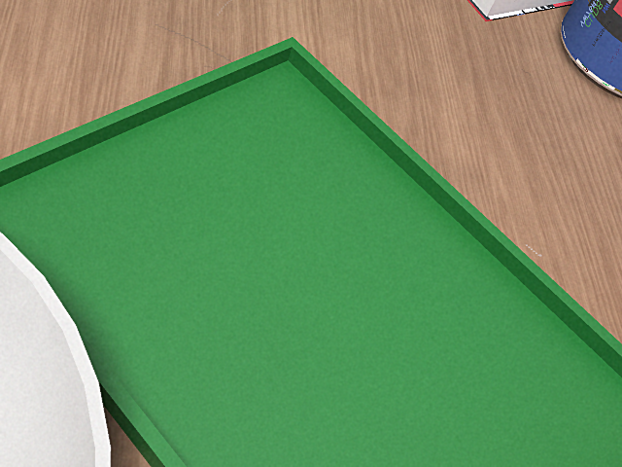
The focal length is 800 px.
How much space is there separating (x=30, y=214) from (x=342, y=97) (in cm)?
12.1

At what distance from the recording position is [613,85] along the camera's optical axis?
1.146 ft

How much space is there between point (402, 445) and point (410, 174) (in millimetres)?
104

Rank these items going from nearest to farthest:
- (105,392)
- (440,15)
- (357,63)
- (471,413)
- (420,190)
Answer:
1. (105,392)
2. (471,413)
3. (420,190)
4. (357,63)
5. (440,15)

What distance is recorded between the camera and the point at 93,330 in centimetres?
22.6

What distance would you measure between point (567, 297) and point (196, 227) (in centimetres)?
12.4

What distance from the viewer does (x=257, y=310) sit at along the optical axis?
0.243 m

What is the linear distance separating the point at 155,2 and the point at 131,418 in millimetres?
180

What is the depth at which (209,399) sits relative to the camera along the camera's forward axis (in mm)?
222

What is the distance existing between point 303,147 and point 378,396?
0.097 m

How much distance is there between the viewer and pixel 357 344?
24.4 cm

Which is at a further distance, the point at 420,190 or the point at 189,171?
the point at 420,190

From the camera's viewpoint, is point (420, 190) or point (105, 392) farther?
point (420, 190)

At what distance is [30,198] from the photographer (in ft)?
0.809

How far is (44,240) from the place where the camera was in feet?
0.784

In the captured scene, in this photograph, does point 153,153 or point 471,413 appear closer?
point 471,413

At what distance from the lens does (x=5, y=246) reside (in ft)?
0.608

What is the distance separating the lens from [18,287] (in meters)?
0.184

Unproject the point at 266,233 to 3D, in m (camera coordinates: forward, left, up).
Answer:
(0.261, 0.014, 0.000)

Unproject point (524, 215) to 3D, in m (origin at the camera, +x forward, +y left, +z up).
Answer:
(0.299, -0.079, 0.007)

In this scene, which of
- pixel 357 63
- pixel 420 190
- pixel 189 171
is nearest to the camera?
pixel 189 171

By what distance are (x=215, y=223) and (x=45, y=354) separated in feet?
0.286

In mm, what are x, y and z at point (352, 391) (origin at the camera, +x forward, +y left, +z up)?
(234, -12, -46)
